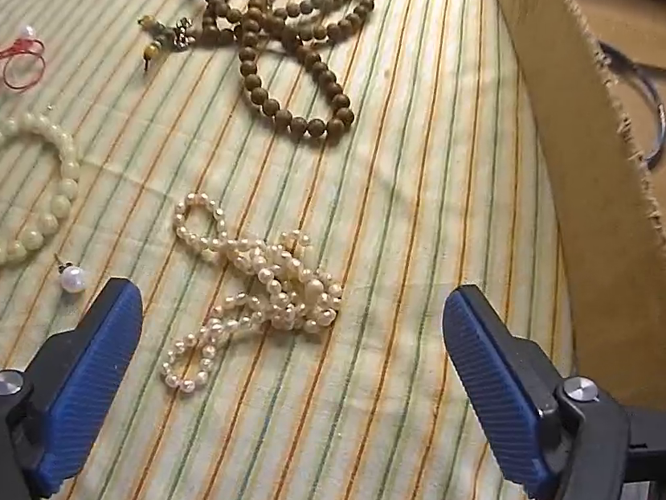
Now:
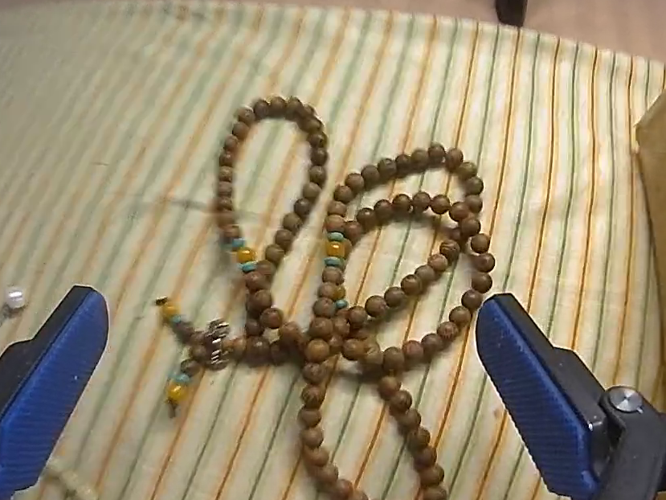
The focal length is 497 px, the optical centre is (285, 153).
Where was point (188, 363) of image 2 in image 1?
[160, 40]
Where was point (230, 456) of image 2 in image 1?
[186, 99]
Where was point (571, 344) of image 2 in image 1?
[439, 45]
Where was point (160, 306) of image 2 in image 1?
[142, 22]
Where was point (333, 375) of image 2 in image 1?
[264, 50]
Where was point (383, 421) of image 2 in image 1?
[302, 74]
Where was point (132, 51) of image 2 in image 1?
out of view
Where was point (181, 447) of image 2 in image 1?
[148, 98]
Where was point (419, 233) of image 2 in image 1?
out of view
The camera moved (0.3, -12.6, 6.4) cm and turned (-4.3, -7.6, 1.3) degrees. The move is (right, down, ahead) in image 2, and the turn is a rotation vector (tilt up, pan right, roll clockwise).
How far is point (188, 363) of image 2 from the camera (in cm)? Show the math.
In image 1: (160, 40)
Lens distortion: too large to triangulate
Depth by eye ≈ 14.4 cm
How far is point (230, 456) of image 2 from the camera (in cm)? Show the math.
In image 1: (186, 99)
Lens distortion: too large to triangulate
Depth by eye ≈ 12.9 cm
